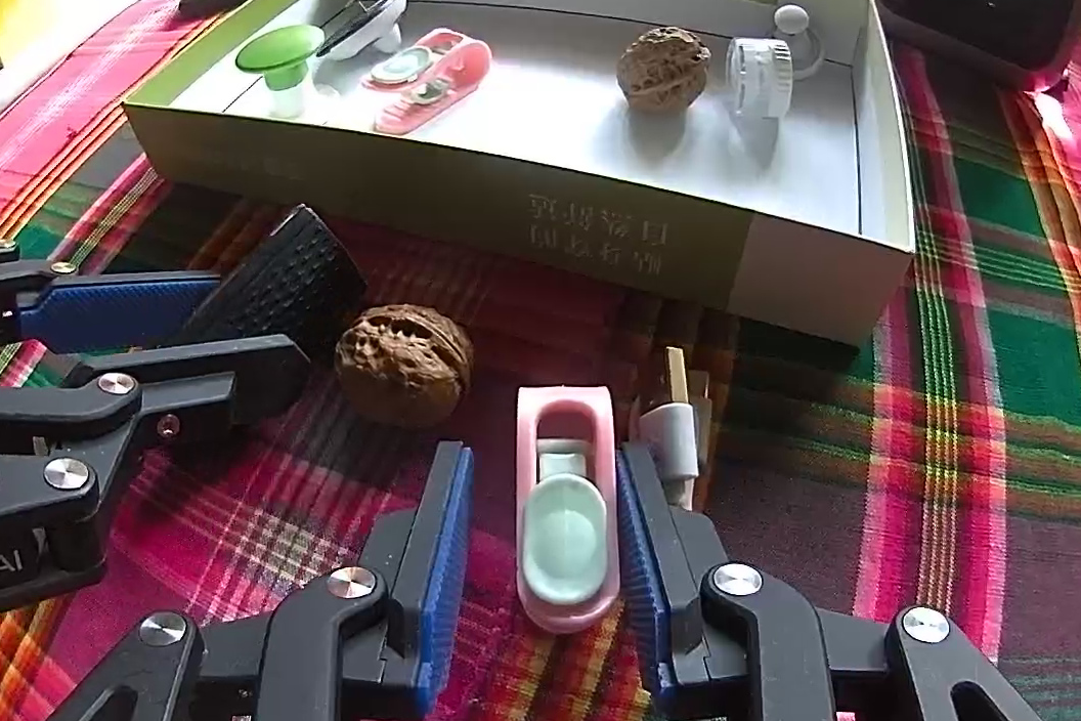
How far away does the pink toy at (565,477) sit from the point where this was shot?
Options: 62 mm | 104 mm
104 mm
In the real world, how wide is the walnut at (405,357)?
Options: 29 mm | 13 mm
29 mm
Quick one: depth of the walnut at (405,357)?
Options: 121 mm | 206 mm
121 mm
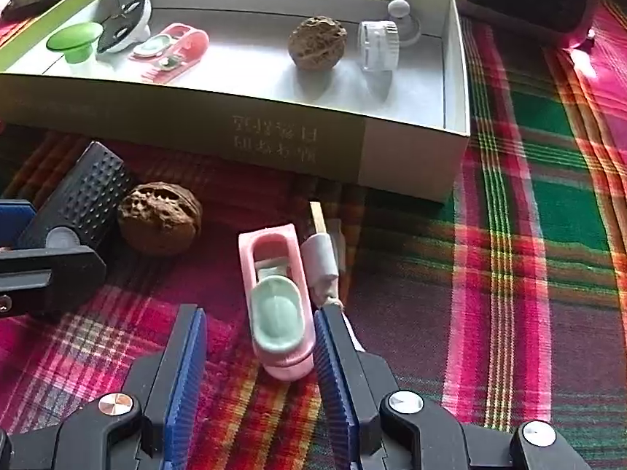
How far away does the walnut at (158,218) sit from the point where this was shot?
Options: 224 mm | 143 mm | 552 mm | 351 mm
143 mm
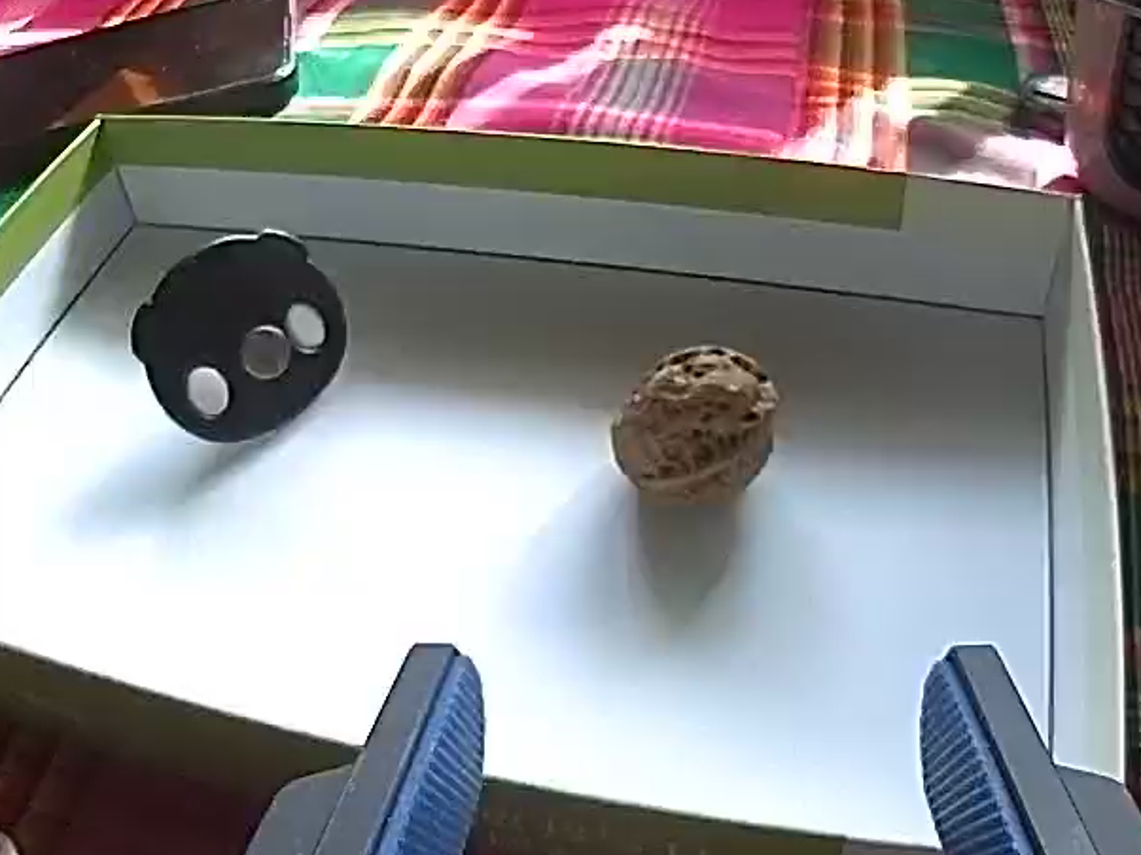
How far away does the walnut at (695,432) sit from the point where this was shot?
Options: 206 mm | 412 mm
206 mm
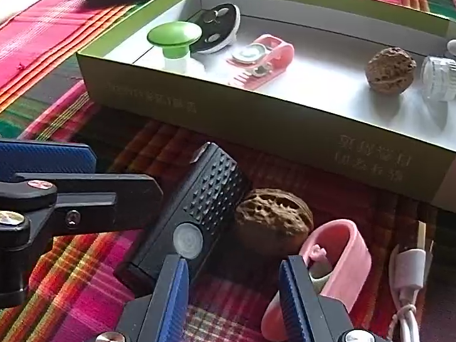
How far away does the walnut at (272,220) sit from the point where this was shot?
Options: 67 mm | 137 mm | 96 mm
137 mm
